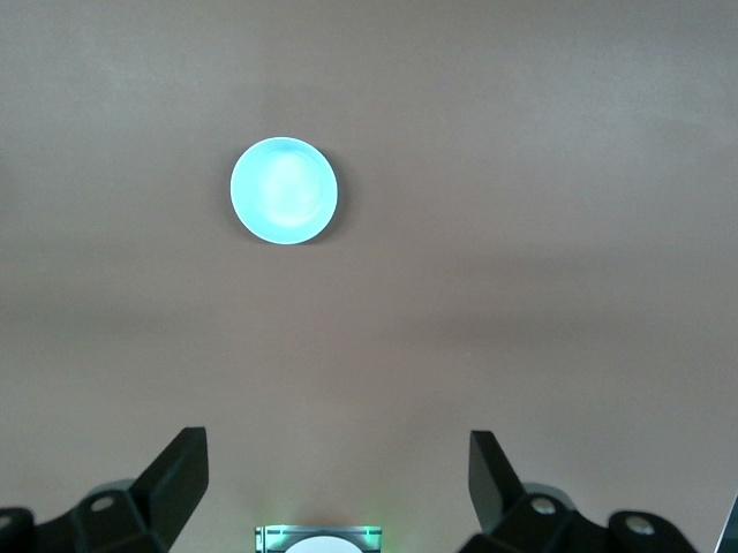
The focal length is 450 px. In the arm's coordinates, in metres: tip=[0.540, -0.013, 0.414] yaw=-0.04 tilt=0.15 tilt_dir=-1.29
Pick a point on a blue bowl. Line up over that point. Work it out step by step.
Blue bowl: pixel (284, 190)
Spot straight below the gripper: (344, 243)
Error right in the picture ≈ -0.072 m
Error up in the picture ≈ 0.067 m
Picture right, in the arm's axes = (cos(yaw), sin(yaw)) = (cos(-0.04), sin(-0.04)) = (0.999, -0.040)
Picture up, in the arm's axes = (-sin(yaw), cos(yaw)) = (0.040, 0.999)
Move = error right × picture right + error up × picture up = -0.072 × (0.999, -0.040) + 0.067 × (0.040, 0.999) = (-0.069, 0.070) m
Target = tip + move = (0.540, -0.013) + (-0.069, 0.070) = (0.471, 0.057) m
Length of the move = √((-0.069)² + 0.070²) = 0.098 m
Lined up before moving (within 0.02 m)? 0.098 ≥ 0.02, so no
